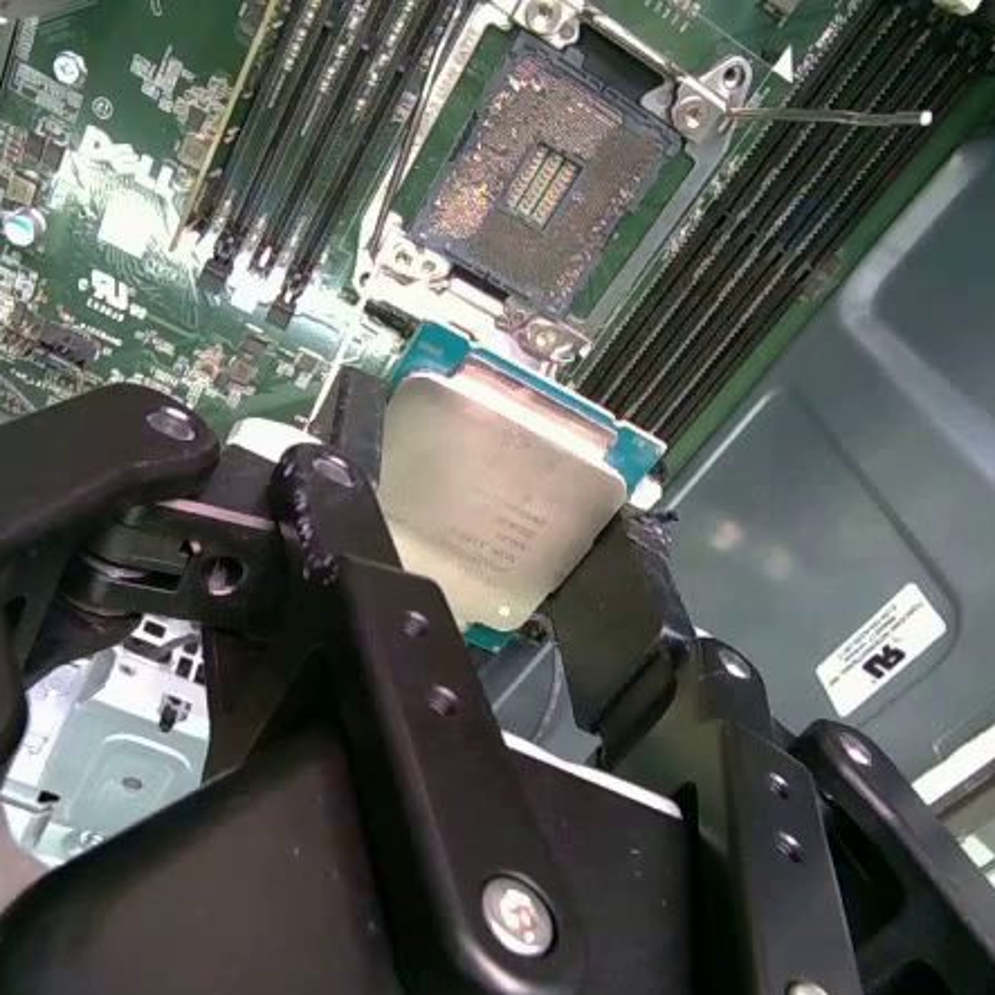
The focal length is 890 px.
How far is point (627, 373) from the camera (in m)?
0.272
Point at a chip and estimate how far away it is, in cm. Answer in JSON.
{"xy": [501, 506], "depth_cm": 14.7}
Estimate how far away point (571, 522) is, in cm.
14.9
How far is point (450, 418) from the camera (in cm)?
13.8
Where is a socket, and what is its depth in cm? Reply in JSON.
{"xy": [540, 178], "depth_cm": 23.8}
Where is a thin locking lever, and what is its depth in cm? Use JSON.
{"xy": [845, 115], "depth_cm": 21.8}
